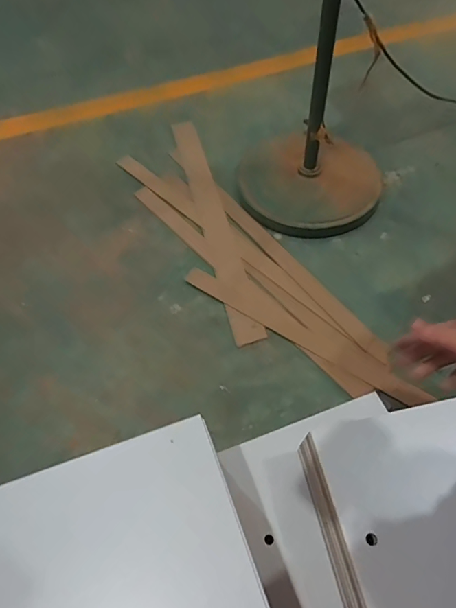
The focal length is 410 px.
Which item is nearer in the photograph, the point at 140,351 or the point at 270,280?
the point at 140,351

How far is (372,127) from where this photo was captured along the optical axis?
137.9 cm

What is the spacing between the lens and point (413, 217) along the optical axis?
1.074 meters

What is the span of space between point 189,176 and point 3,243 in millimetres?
583

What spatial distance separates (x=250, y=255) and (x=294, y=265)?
116 mm

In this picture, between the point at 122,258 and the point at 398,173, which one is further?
the point at 398,173

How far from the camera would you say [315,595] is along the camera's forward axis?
1.352 feet

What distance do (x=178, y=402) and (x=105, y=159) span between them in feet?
2.648

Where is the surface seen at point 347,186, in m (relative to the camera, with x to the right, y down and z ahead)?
(0.325, -0.319, 1.121)

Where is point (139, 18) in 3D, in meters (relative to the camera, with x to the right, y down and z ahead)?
(-0.411, -1.321, 1.898)

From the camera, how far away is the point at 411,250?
3.327 feet

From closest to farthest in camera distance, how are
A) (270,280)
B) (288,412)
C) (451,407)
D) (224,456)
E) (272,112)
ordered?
1. (451,407)
2. (224,456)
3. (288,412)
4. (270,280)
5. (272,112)

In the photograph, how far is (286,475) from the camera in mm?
476

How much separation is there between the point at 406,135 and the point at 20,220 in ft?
4.142

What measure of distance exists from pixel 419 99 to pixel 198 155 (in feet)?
2.405

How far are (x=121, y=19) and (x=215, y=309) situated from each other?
1.645 metres

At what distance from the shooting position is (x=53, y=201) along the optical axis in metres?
1.255

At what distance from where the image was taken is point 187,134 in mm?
1322

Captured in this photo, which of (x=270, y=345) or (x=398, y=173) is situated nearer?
(x=270, y=345)

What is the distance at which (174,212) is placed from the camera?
1142mm

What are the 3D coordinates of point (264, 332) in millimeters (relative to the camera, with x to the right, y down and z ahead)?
(82, 65, 940)

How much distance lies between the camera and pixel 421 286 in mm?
994

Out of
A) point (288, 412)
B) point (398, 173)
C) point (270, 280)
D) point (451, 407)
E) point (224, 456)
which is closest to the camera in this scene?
point (451, 407)
